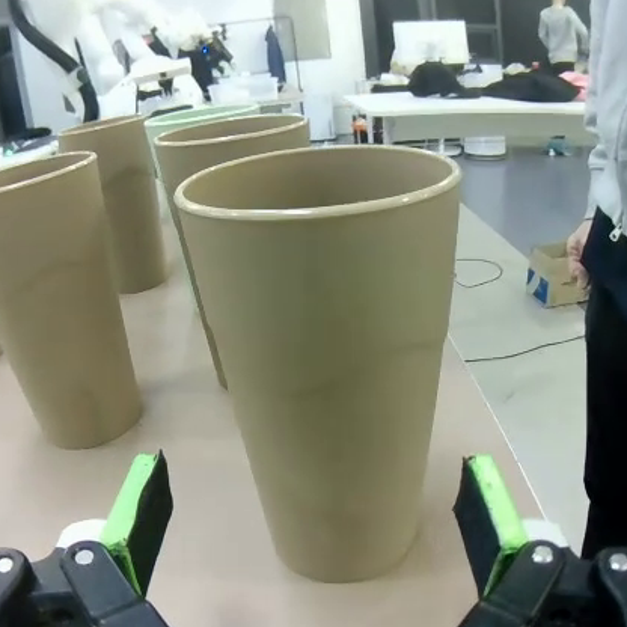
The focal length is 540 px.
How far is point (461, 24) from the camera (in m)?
4.88
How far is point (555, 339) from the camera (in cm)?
199.0
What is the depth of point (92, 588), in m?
0.08
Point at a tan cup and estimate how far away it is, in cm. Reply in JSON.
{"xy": [321, 249], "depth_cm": 13.2}
